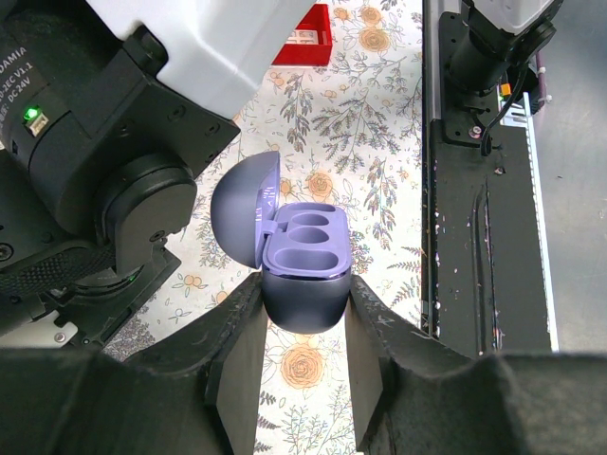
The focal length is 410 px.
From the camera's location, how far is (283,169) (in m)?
0.443

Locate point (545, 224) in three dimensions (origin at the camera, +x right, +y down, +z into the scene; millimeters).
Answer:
(274, -4, 452)

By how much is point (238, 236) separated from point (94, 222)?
0.214 ft

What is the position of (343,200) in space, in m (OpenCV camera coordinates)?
(0.044, -0.029, 0.438)

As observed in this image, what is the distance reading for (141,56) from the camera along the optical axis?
116 millimetres

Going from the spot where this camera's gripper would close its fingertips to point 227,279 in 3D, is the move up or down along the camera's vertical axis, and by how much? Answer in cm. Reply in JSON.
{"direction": "down", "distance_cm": 3.0}

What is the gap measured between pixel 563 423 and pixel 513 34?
436 mm

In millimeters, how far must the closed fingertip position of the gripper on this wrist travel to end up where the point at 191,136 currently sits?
67

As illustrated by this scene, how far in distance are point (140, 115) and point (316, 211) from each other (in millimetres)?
67

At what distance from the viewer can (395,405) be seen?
0.213 ft

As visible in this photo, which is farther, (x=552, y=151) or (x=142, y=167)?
(x=552, y=151)

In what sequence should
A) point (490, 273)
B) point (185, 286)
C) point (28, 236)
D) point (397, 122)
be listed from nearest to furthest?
point (28, 236) → point (185, 286) → point (490, 273) → point (397, 122)

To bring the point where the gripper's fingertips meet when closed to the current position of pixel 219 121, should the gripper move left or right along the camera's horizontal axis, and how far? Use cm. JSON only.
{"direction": "left", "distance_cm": 3.1}

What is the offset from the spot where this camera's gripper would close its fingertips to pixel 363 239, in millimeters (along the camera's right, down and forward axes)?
(62, -8, 277)

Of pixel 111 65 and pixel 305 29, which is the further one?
pixel 305 29

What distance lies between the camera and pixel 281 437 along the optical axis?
0.355 meters

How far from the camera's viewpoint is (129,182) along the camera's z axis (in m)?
0.134

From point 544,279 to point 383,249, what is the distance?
0.178 m

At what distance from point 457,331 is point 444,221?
117 millimetres

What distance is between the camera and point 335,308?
11.9cm

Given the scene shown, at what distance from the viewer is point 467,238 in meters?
0.437

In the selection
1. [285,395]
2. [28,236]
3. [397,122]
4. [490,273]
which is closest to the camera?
[28,236]

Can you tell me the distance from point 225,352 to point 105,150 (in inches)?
3.14

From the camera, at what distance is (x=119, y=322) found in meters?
0.290

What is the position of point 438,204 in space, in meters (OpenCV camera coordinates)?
(0.149, -0.026, 0.447)

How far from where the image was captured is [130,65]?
4.59 inches

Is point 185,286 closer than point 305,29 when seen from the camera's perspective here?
Yes
